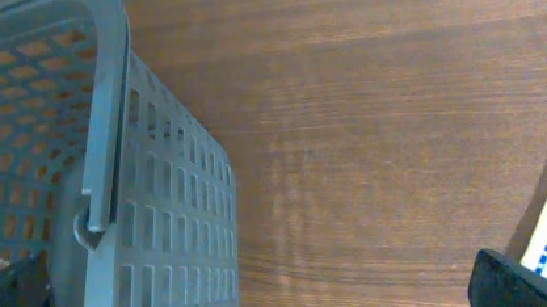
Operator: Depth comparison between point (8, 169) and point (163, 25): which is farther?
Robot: Point (163, 25).
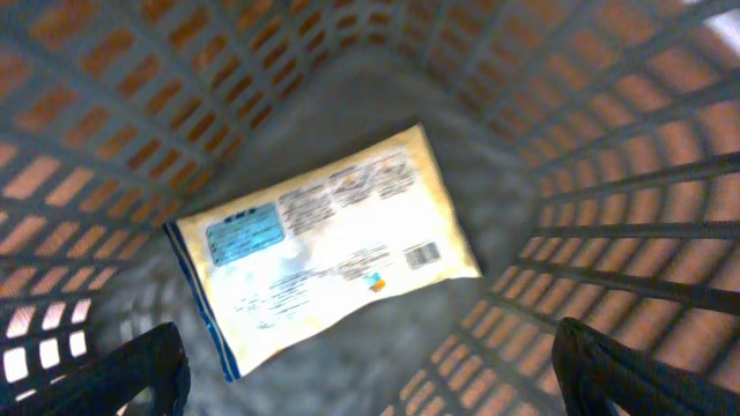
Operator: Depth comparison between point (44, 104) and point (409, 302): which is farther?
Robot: Point (409, 302).
